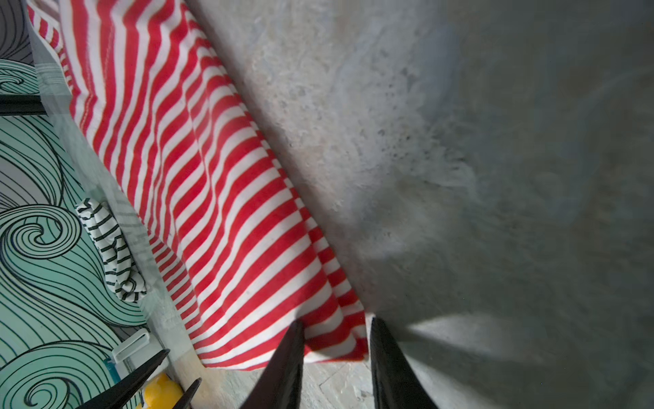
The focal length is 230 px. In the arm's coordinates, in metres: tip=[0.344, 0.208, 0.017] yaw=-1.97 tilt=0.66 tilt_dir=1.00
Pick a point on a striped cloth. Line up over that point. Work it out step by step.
Striped cloth: at (123, 278)
Going straight down, the gripper lands at: (332, 332)
Gap right in the image ≈ -0.419 m
Gap up in the image ≈ -0.163 m, after correcting for the viewing angle (in raw pixels, the point is above the landing spot)
Image right, in the arm's axes = (cos(yaw), sin(yaw)) = (cos(-1.97), sin(-1.97)) = (-0.389, -0.921)
Image up, in the arm's axes = (-sin(yaw), cos(yaw)) = (0.921, -0.389)
Move = gap right × image right + gap up × image up = -0.419 × (-0.389, -0.921) + (-0.163) × (0.921, -0.389) = (0.013, 0.449) m
New position = tip + move = (0.344, 0.208) + (0.013, 0.449) = (0.357, 0.657) m
Distance to move = √(0.013² + 0.449²) = 0.449 m
Lined up before the move (within 0.02 m)? 0.449 ≥ 0.02, so no
